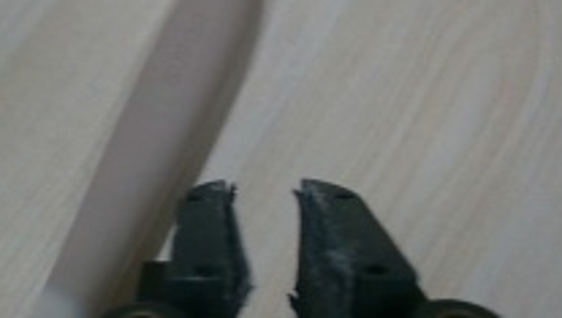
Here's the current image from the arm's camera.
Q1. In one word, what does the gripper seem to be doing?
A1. Reaching

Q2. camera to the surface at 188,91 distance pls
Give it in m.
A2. 0.18 m

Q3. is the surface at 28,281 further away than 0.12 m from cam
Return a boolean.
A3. true

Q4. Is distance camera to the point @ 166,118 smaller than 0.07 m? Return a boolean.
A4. false

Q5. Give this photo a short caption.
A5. Open black gripper over a pale wood-grain surface

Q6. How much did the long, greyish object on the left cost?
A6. Can't tell from the photo

